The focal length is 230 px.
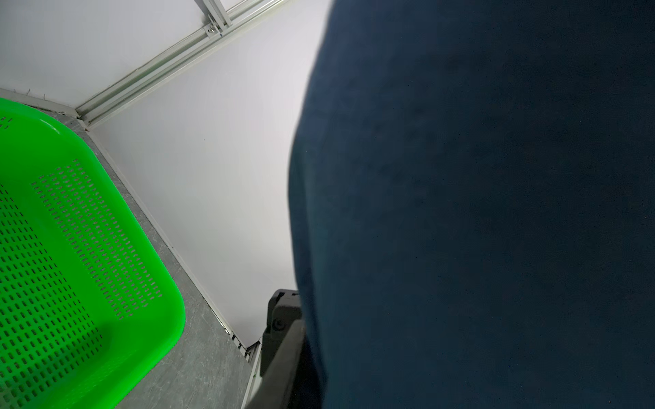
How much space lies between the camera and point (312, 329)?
0.073 m

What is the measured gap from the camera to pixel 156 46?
1.778 feet

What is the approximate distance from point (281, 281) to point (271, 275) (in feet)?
0.103

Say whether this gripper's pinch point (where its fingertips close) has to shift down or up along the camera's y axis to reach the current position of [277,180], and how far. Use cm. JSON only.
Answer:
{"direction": "up", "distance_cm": 10.5}

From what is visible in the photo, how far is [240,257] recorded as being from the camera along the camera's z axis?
64.2 centimetres

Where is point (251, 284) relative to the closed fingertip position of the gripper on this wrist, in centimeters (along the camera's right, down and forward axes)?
(-22.6, 17.1, 55.7)

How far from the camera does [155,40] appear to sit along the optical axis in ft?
1.725

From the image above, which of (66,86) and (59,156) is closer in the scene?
(59,156)

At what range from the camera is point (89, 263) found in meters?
0.359

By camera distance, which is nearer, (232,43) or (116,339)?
(116,339)

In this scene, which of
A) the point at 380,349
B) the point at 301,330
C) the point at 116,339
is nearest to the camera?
the point at 380,349

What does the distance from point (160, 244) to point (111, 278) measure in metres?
0.190

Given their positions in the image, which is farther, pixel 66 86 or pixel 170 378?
pixel 66 86

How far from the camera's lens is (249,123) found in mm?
621

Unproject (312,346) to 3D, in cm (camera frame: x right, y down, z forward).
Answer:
(-0.6, 4.3, 7.3)

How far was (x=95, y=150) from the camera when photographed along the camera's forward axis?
1.694 ft

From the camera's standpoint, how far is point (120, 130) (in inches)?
23.02

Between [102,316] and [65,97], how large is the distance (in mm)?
487

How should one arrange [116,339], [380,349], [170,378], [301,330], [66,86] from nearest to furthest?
[380,349], [301,330], [116,339], [170,378], [66,86]

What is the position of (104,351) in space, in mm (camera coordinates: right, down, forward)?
(-331, 206, 335)

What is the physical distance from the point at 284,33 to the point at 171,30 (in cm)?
26.2

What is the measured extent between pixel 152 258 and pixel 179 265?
21.2cm

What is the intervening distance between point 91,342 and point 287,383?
0.449m

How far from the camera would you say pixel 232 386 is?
20.33 inches

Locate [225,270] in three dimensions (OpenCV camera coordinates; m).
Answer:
(-0.294, 0.180, 0.638)

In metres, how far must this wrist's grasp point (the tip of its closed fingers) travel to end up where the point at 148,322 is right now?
0.409

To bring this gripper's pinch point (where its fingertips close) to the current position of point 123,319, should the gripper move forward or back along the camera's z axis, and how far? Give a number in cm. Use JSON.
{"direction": "forward", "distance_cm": 26.7}
